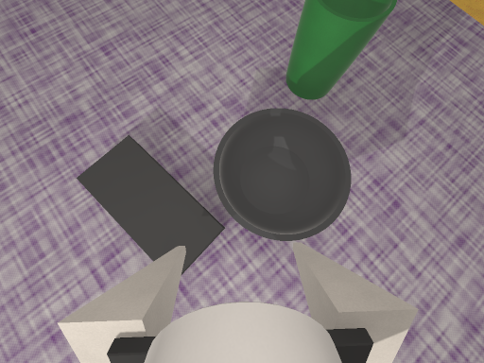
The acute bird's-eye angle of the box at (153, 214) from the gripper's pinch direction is 45°.
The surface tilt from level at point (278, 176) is 0°.
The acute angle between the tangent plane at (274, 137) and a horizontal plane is 42°.
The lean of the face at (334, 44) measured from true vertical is 2°.
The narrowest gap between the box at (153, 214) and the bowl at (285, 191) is 11 mm.
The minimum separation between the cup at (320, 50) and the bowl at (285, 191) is 40 mm.
